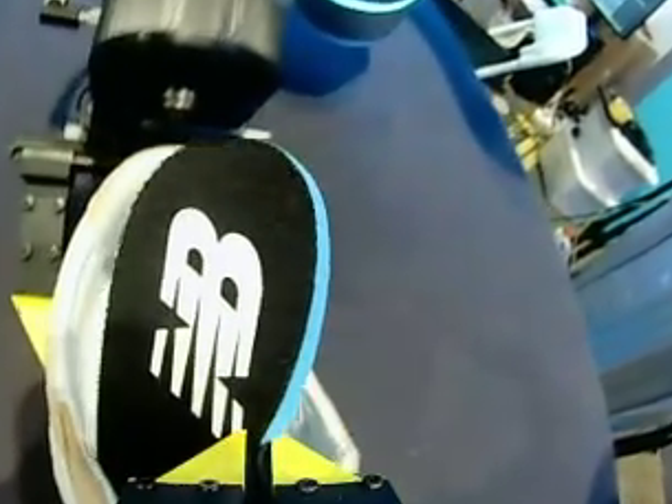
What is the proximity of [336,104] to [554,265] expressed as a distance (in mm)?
254

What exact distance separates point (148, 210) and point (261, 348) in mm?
49

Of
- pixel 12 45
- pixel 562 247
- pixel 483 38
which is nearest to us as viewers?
pixel 12 45

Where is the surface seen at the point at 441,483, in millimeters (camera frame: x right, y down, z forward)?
(71, 144, 264)

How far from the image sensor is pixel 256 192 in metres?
0.120

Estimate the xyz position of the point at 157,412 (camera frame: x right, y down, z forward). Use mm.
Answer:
(-46, 43, 111)

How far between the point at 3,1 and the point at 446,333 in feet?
1.416

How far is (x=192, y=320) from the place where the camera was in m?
0.115

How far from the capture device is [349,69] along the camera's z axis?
0.399m

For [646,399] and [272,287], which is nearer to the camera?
[272,287]

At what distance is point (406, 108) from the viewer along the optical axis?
1.347 ft

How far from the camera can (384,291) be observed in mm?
306

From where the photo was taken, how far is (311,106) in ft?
1.158

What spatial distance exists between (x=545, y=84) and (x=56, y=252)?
2.647 m

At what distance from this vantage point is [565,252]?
109.6 cm

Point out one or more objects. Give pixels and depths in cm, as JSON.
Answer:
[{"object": "black insole", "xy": [201, 309], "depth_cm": 11.5}]

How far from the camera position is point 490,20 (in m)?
1.680

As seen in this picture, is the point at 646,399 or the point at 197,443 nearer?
the point at 197,443
